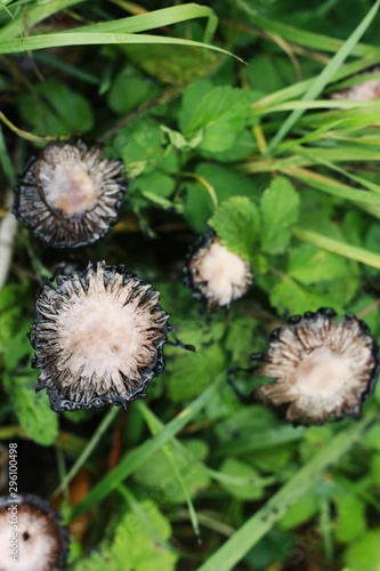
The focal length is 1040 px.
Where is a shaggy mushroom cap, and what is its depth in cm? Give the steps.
Pixel: (97, 338)
Endpoints: (62, 411), (127, 271)
Span in pixels = sqrt((127 - 62)^2 + (411 - 271)^2) = 154 px
Real span: about 5.2 cm
Distance = focal length * real span / span in pixels = 1040 * 5.2 / 154 = 35.1 cm
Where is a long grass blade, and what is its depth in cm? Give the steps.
Pixel: (146, 450)
Endpoints: (72, 516), (224, 379)
Span in pixels = sqrt((224 - 72)^2 + (516 - 379)^2) = 205 px
Real span: about 8.3 cm
Distance = focal length * real span / span in pixels = 1040 * 8.3 / 205 = 42.1 cm
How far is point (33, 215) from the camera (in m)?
0.38
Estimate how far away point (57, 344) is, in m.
0.35
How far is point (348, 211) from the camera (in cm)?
45.7
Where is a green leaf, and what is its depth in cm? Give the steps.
Pixel: (279, 215)
Endpoints: (273, 252), (283, 178)
Span in pixels = sqrt((283 - 273)^2 + (252 - 178)^2) = 75 px
Real span: about 2.9 cm
Distance = focal length * real span / span in pixels = 1040 * 2.9 / 75 = 40.2 cm
